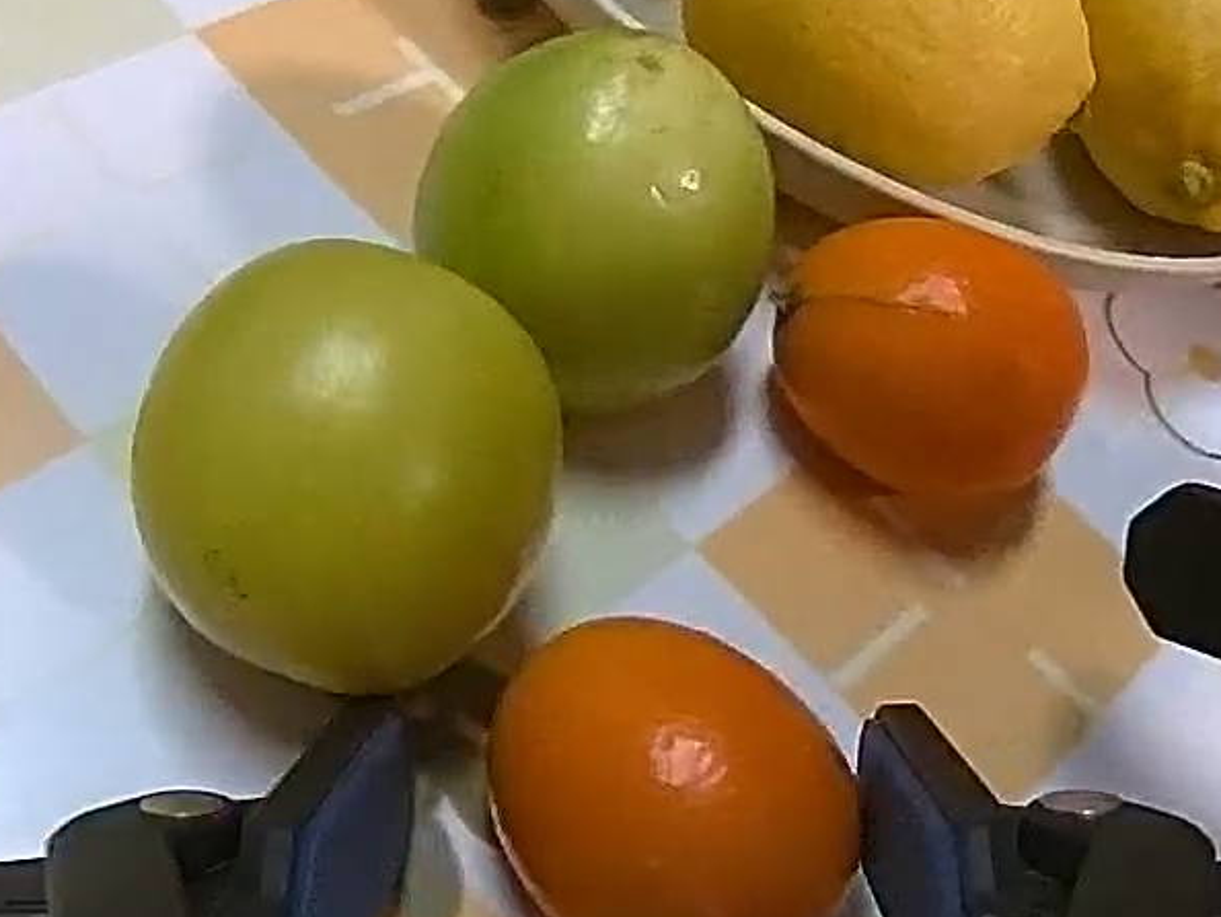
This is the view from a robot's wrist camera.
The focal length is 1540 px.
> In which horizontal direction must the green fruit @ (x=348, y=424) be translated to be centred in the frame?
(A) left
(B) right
(B)
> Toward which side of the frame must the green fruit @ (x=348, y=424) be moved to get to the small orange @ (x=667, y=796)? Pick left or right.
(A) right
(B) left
(A)
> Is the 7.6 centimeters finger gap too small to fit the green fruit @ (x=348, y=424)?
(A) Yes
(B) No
(B)
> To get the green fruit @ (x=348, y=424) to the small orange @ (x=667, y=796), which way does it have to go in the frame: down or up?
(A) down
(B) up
(A)
